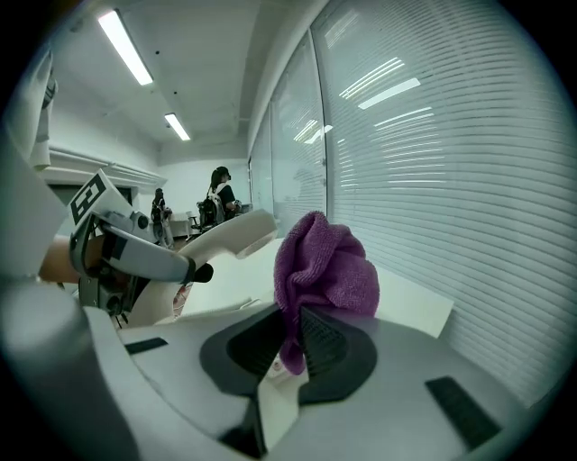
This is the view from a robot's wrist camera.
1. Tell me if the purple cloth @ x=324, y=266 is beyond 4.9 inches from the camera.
nope
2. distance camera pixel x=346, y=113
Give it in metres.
0.468 metres
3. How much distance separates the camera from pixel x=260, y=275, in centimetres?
41.7 centimetres
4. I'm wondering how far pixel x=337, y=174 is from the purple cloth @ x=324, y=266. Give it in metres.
0.644 metres
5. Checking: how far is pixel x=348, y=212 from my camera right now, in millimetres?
588 millimetres
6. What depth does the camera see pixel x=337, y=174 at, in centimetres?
61.4 centimetres
